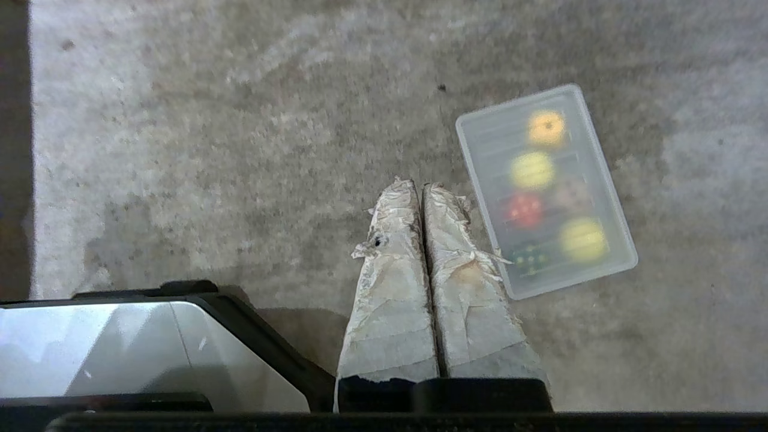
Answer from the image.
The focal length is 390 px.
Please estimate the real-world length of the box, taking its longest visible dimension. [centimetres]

Approximately 27.7 cm

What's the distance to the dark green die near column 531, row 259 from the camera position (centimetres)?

Approximately 56.1 cm

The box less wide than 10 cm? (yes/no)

No

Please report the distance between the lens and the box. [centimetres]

Approximately 56.2 cm

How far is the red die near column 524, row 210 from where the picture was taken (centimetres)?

Approximately 56.7 cm

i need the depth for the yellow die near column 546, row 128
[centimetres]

Approximately 56.6 cm

